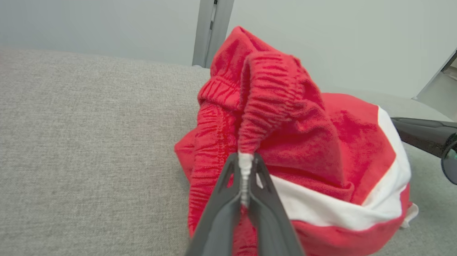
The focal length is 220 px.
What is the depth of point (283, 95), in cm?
9.1
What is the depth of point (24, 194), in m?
0.12
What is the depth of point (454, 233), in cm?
19.5
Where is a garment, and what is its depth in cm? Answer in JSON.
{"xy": [323, 138], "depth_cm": 10.3}
